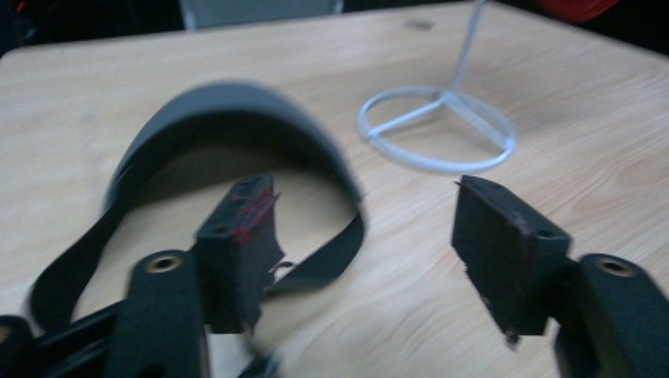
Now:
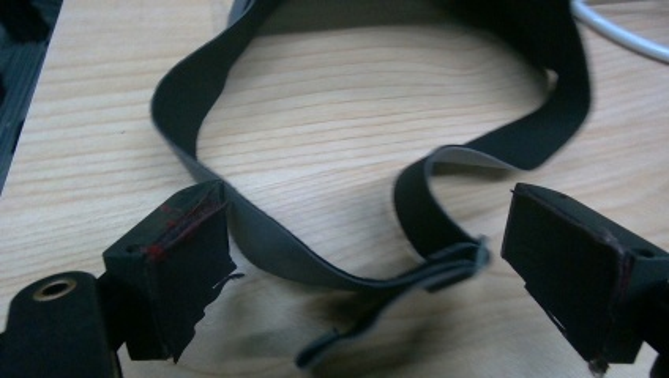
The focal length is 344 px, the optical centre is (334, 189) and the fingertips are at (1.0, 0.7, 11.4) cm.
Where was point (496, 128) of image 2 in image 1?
[321, 246]
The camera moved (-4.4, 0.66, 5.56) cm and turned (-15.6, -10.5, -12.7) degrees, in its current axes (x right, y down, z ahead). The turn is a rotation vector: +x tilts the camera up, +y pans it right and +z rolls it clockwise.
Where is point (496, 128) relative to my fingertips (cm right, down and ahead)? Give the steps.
Same point in image 1: (321, 246)
Lens distortion: small
Corrected for the turn = (321, 246) rotated by (15.6, 10.5, 12.7) degrees = (382, 155)
Parallax in x = 382 − 496 = -114 px
Pixels from centre = 382 − 334 = 48 px
Depth = (focal length × move right − pixels from centre × move ahead) ÷ parallax = (344 × (-4.4) − 48 × 5.56) ÷ (-114) = (-1513.6 − 266.88) ÷ (-114) = -1780.48 ÷ (-114) = 15.6 cm
Right of the camera = (x − centre x) × depth ÷ focal length = (496 − 334) × 15.6 ÷ 344 = 7.3 cm
Down from the camera = (y − centre y) × depth ÷ focal length = (128 − 189) × 15.6 ÷ 344 = -2.8 cm
From the fingertips = (right, down, depth) − fingertips = (7.3, -2.8, 15.6) − (1.0, 0.7, 11.4) = (6.3, -3.5, 4.2) cm
If I closed now, would that point be between the fingertips? no
